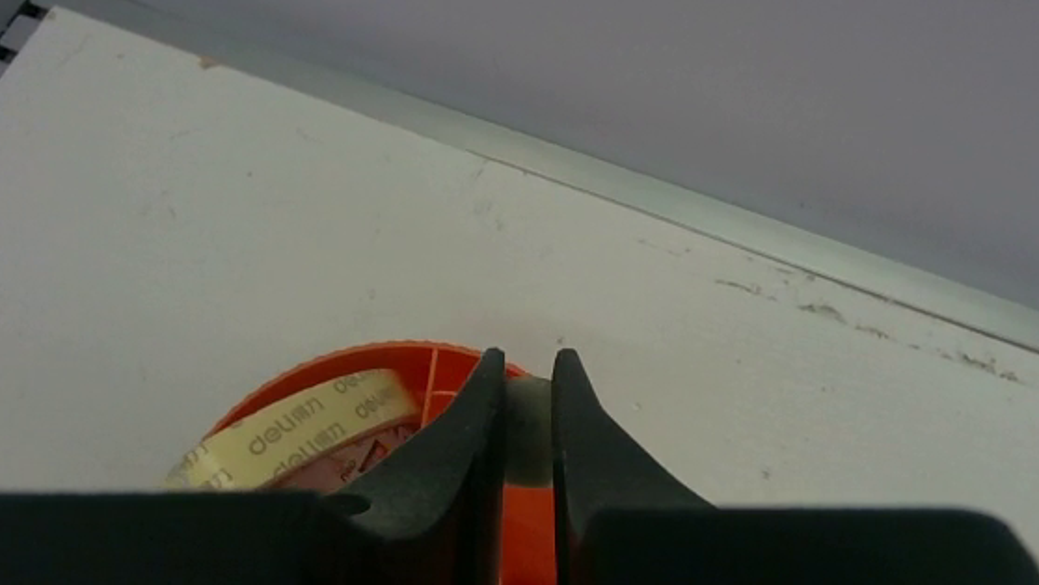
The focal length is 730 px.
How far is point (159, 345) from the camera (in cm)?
31.8
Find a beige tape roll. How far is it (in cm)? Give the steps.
Location: (324, 418)
Edges: (273, 405), (301, 468)
Apparent size = √((301 - 273)² + (468 - 405)²) = 69 px
Actual size ≈ 1.8 cm
Depth = focal length × actual size / apparent size = 730 × 1.8 / 69 = 19.0 cm
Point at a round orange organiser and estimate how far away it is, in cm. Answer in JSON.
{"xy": [416, 377], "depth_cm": 23.0}
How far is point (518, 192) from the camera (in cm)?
35.2
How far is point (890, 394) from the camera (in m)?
0.326
